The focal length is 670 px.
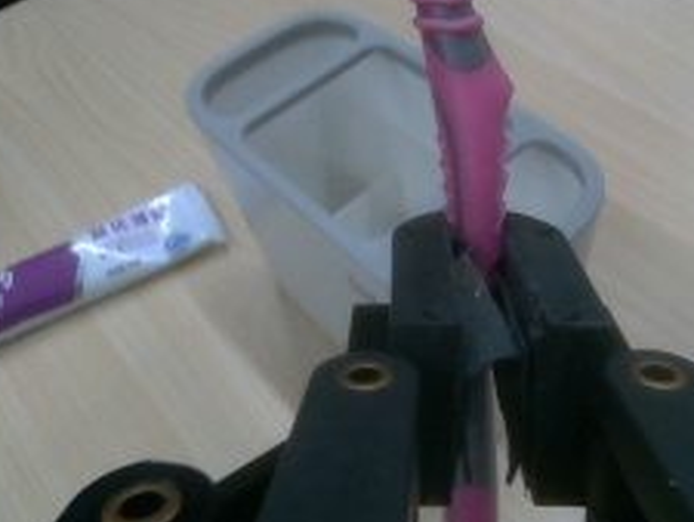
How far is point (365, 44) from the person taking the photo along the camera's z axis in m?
0.250

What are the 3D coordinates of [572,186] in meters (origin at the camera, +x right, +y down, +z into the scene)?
(0.071, -0.023, 0.204)

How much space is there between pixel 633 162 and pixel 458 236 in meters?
0.283

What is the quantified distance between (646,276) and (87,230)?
0.288 meters

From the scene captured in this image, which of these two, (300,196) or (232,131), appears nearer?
(300,196)

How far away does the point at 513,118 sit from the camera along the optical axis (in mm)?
214

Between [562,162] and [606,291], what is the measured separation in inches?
4.61

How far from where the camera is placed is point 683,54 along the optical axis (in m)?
0.381

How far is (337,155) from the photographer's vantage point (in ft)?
0.980

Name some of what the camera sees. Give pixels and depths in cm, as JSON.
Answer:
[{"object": "pink handle", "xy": [467, 143], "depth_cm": 9.0}]

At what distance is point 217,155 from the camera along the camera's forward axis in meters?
0.247

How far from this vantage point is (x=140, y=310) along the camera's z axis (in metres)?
0.339

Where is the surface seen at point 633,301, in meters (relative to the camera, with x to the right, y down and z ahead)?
(0.131, 0.018, 0.296)

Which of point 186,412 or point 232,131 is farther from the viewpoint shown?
point 186,412

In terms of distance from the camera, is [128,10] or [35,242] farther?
[128,10]

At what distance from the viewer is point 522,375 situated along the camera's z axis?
0.080 meters

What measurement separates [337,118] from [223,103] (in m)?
0.047

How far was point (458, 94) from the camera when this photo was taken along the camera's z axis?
0.087m
